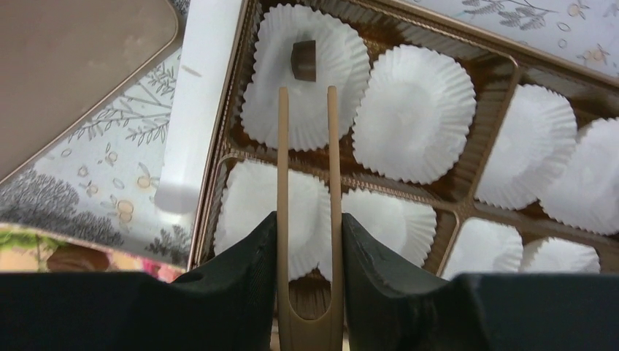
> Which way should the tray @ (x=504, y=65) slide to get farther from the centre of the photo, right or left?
right
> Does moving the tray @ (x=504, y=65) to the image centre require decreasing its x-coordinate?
yes
